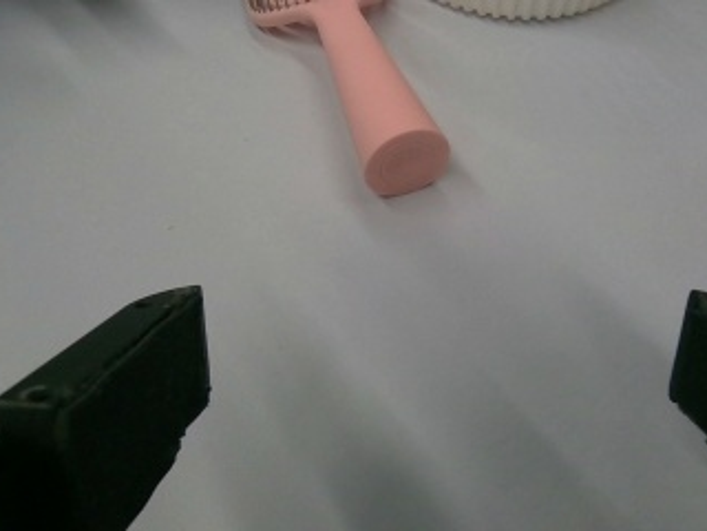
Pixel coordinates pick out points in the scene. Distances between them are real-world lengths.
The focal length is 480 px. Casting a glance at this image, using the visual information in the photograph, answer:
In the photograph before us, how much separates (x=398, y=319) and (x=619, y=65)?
15.6 cm

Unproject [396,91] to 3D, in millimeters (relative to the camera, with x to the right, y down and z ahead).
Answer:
(15, -59, 162)

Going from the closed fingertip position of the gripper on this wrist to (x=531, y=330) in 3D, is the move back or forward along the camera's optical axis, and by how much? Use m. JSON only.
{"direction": "forward", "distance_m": 0.027}

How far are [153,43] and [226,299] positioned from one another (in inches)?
6.39

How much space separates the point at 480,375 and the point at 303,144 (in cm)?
11.4

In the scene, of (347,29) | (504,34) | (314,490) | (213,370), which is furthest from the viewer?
(504,34)

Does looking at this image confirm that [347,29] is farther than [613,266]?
Yes

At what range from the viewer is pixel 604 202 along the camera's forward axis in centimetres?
16.1

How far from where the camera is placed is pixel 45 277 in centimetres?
17.2

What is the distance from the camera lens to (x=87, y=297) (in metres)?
0.165

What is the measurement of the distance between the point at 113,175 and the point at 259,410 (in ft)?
0.389

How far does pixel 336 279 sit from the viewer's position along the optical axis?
0.516ft

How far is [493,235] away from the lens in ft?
0.523

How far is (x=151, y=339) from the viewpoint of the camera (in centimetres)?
7.3

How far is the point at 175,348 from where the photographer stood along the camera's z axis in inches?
3.10

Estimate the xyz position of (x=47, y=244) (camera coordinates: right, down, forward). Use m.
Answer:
(-0.110, -0.008, 0.181)

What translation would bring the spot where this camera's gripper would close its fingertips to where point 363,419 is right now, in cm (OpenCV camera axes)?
(-1.5, 3.5, 2.0)

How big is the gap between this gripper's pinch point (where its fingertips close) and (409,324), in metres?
0.036

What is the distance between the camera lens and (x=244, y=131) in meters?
0.203

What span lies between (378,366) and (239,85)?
0.489 feet

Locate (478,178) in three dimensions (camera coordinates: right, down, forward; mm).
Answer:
(46, -32, 174)

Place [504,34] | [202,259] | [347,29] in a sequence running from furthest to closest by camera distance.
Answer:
1. [504,34]
2. [347,29]
3. [202,259]

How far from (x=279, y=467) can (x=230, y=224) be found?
87 mm

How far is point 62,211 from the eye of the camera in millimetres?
189

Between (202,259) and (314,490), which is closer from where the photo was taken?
(314,490)

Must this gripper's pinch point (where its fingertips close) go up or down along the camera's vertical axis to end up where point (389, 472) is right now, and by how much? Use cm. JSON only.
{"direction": "down", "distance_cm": 4.7}

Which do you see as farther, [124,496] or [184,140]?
[184,140]
